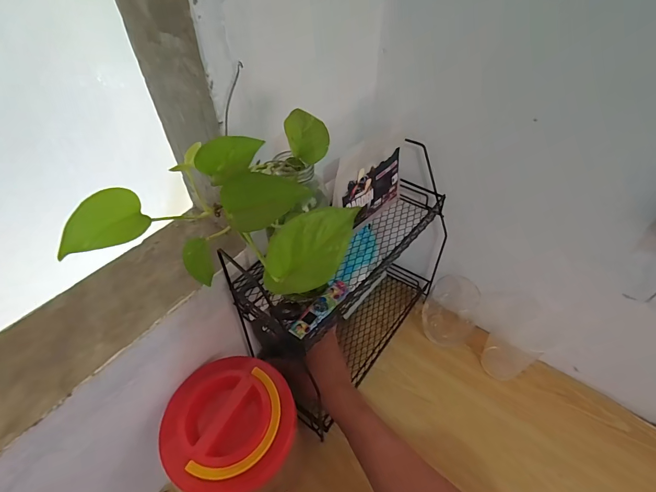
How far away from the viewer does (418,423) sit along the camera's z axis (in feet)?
1.715

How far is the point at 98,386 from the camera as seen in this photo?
0.310 meters

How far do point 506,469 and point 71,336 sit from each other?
0.550 meters

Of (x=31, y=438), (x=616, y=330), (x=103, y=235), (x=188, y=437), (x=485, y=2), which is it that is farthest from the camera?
(x=616, y=330)

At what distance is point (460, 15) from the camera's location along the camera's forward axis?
43.6 centimetres

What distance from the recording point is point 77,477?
0.350 meters

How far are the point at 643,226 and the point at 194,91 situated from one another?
0.466m

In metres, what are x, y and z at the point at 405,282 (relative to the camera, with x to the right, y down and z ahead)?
(0.148, 0.069, 0.662)

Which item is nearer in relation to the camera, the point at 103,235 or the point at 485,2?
the point at 103,235

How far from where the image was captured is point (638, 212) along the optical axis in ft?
1.189

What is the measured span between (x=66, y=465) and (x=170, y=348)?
13.4 cm

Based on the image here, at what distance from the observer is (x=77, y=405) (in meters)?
0.301

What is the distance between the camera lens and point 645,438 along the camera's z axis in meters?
0.488

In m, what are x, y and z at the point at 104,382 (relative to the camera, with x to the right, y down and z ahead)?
(-0.201, 0.123, 0.312)

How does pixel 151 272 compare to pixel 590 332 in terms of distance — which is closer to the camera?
pixel 151 272

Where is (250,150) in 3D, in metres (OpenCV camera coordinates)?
(-0.048, -0.059, 0.215)

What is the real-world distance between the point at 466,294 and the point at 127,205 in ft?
1.737

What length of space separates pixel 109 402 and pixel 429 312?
0.488 meters

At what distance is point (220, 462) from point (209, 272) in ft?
0.659

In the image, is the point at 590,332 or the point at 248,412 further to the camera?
the point at 590,332

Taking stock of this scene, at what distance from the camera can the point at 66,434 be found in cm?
30.7

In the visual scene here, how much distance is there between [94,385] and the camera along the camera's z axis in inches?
12.04

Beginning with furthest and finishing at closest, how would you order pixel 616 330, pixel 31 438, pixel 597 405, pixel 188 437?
pixel 597 405
pixel 616 330
pixel 188 437
pixel 31 438
